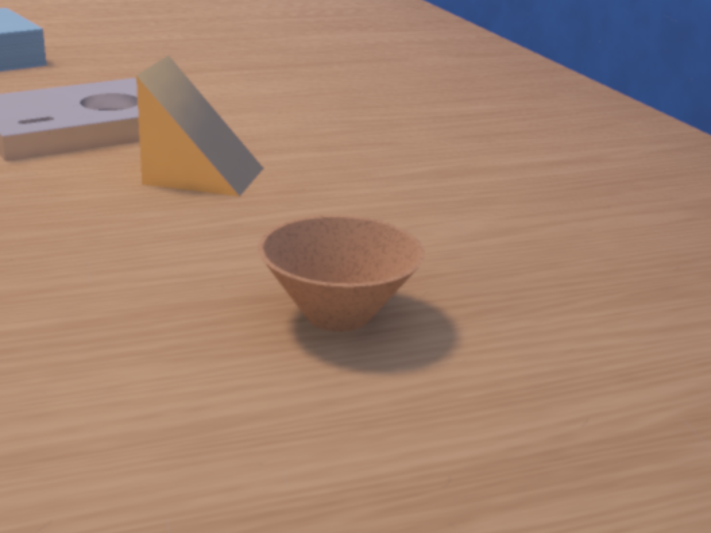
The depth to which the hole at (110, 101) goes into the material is 1.3 cm.
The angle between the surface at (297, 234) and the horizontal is 57 degrees.
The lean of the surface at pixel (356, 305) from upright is 34 degrees.
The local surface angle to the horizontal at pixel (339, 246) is 57 degrees.
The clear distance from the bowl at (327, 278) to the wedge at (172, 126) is 14.0 cm.
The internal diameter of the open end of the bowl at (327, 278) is 8.1 cm.
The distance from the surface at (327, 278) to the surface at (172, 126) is 19.1 cm.
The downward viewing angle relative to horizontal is 26 degrees.
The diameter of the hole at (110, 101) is 4.9 cm.
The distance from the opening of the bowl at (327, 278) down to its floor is 3.7 cm.
